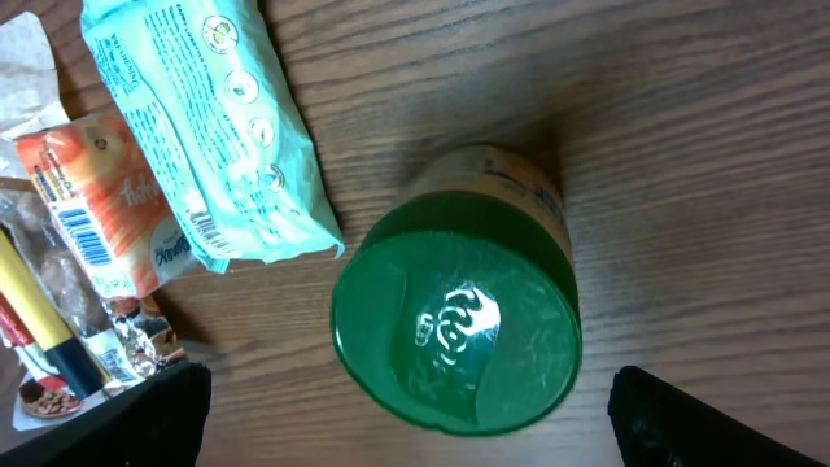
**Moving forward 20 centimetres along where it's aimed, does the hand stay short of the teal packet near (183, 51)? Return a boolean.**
False

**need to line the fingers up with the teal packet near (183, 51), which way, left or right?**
left

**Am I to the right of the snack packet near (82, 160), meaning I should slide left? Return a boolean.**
True

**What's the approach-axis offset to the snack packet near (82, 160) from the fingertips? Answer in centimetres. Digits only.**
8.6

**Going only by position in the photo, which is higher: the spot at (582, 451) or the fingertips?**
The fingertips

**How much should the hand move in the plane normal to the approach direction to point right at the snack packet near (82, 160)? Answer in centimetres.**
12.8 to the left, then 2.9 up

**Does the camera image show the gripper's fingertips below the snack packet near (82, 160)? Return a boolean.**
True

